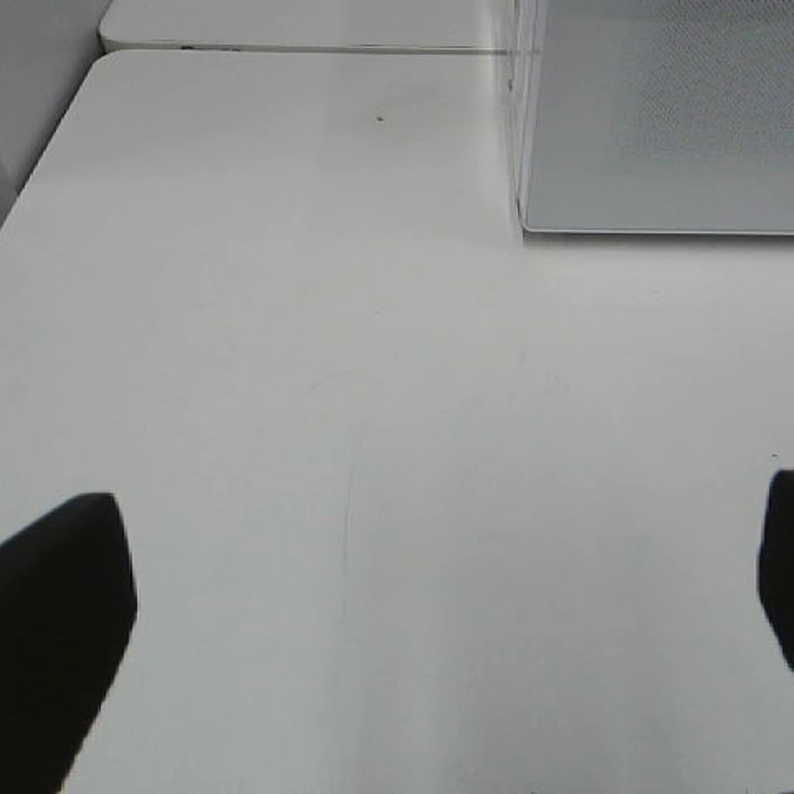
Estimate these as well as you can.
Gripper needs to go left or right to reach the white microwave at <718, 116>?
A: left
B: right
B
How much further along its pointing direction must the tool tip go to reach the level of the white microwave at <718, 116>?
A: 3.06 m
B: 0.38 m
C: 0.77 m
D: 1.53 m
B
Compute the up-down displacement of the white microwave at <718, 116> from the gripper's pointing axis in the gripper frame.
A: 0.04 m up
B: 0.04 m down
A
